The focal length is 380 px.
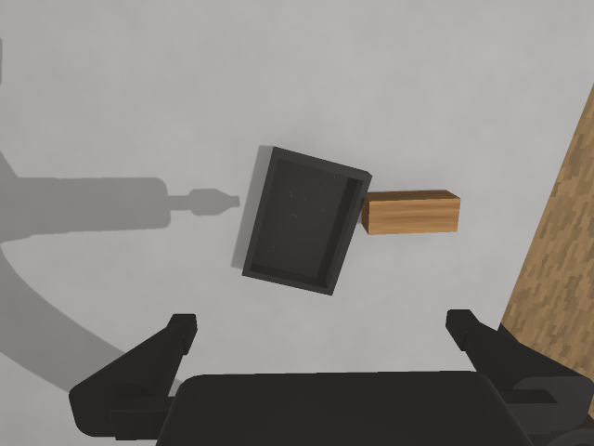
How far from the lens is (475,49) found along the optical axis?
31.4 cm

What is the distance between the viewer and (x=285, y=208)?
349 mm

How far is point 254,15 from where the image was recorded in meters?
0.301

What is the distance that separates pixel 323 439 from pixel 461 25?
33.2cm

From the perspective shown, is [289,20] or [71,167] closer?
[289,20]

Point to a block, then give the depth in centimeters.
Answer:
(410,212), 32.5 centimeters

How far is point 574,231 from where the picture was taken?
1.236m

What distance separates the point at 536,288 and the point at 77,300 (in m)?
1.401

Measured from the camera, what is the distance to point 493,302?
392 millimetres

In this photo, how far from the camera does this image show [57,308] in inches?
14.83

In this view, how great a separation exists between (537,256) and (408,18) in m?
1.224

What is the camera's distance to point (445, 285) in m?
0.384

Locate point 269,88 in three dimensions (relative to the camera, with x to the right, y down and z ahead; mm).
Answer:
(-23, -113, 318)

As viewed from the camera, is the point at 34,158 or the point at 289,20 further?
the point at 34,158

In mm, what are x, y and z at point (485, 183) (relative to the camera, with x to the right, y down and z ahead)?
(176, -37, 351)

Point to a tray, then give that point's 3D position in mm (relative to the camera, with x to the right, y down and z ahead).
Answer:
(304, 221), at (7, -1, 354)

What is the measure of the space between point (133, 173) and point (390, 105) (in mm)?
234

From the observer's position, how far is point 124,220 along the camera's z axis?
0.350m
